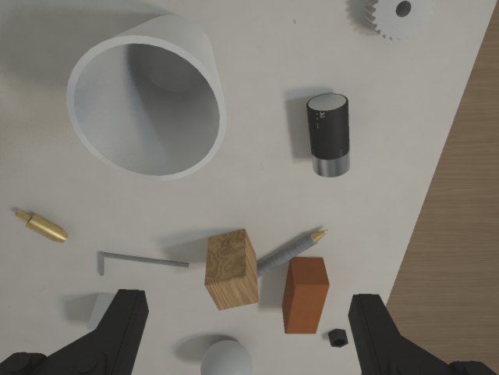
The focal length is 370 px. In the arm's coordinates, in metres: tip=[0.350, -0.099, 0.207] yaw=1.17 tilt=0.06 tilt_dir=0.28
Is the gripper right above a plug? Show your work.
Plug: pixel (43, 226)
Where the gripper would land: (242, 83)
Gap right in the image ~ -0.158 m
Gap up in the image ~ -0.114 m
Image right, in the arm's axes = (cos(yaw), sin(yaw)) = (cos(1.17), sin(1.17)) = (0.390, 0.921)
Image up, in the arm's axes = (-sin(yaw), cos(yaw)) = (-0.921, 0.390)
Move = gap right * image right + gap up * image up = -0.158 * (0.390, 0.921) + (-0.114) * (-0.921, 0.390) = (0.043, -0.190) m
Target = tip + move = (0.350, -0.099) + (0.043, -0.190) = (0.393, -0.289) m
Distance to move = sqrt(0.043**2 + (-0.190)**2) = 0.195 m
Lined up (within 0.02 m)? 0.195 >= 0.02, so no
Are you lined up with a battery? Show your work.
Battery: pixel (329, 134)
Where the gripper would land: (242, 83)
Gap right in the image ~ 0.054 m
Gap up in the image ~ -0.023 m
Image right, in the arm's axes = (cos(yaw), sin(yaw)) = (cos(1.17), sin(1.17)) = (0.390, 0.921)
Image up, in the arm's axes = (-sin(yaw), cos(yaw)) = (-0.921, 0.390)
Move = gap right * image right + gap up * image up = 0.054 * (0.390, 0.921) + (-0.023) * (-0.921, 0.390) = (0.042, 0.041) m
Target = tip + move = (0.350, -0.099) + (0.042, 0.041) = (0.392, -0.058) m
Distance to move = sqrt(0.042**2 + 0.041**2) = 0.059 m
Lined up (within 0.02 m)? 0.059 >= 0.02, so no
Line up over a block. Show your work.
Block: pixel (231, 270)
Where the gripper would land: (242, 83)
Gap right in the image ~ -0.009 m
Gap up in the image ~ -0.129 m
Image right, in the arm's axes = (cos(yaw), sin(yaw)) = (cos(1.17), sin(1.17)) = (0.390, 0.921)
Image up, in the arm's axes = (-sin(yaw), cos(yaw)) = (-0.921, 0.390)
Move = gap right * image right + gap up * image up = -0.009 * (0.390, 0.921) + (-0.129) * (-0.921, 0.390) = (0.115, -0.059) m
Target = tip + move = (0.350, -0.099) + (0.115, -0.059) = (0.465, -0.158) m
Distance to move = sqrt(0.115**2 + (-0.059)**2) = 0.129 m
Lined up before the move (within 0.02 m)? 0.129 >= 0.02, so no
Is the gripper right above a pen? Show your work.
Pen: pixel (289, 252)
Where the gripper would land: (242, 83)
Gap right in the image ~ 0.041 m
Gap up in the image ~ -0.146 m
Image right, in the arm's axes = (cos(yaw), sin(yaw)) = (cos(1.17), sin(1.17)) = (0.390, 0.921)
Image up, in the arm's axes = (-sin(yaw), cos(yaw)) = (-0.921, 0.390)
Move = gap right * image right + gap up * image up = 0.041 * (0.390, 0.921) + (-0.146) * (-0.921, 0.390) = (0.150, -0.019) m
Target = tip + move = (0.350, -0.099) + (0.150, -0.019) = (0.500, -0.118) m
Distance to move = sqrt(0.150**2 + (-0.019)**2) = 0.151 m
Lined up (within 0.02 m)? 0.151 >= 0.02, so no
